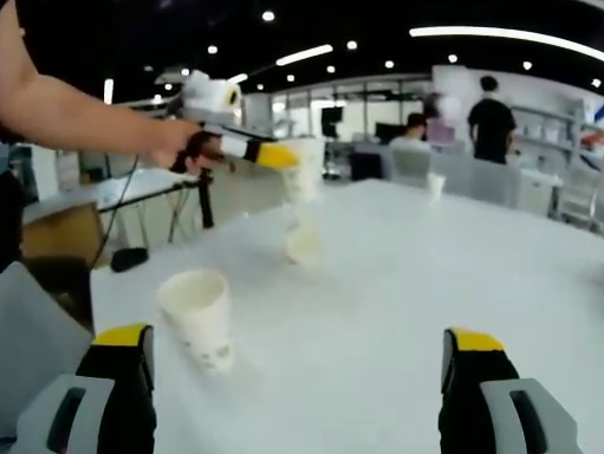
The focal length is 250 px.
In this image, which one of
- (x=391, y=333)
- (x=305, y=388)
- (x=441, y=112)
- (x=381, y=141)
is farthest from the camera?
(x=381, y=141)

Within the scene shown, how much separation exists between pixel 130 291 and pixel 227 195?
155.29 inches

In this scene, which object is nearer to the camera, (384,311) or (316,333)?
(316,333)

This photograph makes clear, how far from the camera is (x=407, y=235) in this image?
56.7 cm

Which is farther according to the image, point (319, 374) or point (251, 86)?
point (251, 86)

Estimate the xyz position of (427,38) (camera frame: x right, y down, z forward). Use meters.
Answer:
(2.187, -3.205, 2.969)

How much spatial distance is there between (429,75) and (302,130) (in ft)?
10.70

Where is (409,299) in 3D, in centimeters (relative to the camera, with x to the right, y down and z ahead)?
(16.6, 11.3, 34.9)

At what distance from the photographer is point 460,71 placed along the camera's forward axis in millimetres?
3282

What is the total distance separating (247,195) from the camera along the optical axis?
4034 millimetres

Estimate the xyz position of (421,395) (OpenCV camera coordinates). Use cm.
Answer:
(12.5, 17.6, 19.5)

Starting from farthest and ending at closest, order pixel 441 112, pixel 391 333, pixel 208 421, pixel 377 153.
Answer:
pixel 377 153, pixel 441 112, pixel 391 333, pixel 208 421

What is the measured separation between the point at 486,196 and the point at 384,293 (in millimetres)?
820

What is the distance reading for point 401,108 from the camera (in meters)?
4.78

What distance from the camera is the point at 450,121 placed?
249.0cm

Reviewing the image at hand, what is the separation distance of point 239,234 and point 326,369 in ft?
1.41

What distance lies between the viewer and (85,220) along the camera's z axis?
52.06 inches

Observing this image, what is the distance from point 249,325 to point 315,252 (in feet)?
0.66

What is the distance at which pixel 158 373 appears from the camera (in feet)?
0.73

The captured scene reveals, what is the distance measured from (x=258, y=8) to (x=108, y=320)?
381.2cm

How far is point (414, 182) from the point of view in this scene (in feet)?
6.68

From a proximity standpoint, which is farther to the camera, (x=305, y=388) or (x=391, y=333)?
(x=391, y=333)

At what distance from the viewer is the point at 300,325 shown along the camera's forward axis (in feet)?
1.03
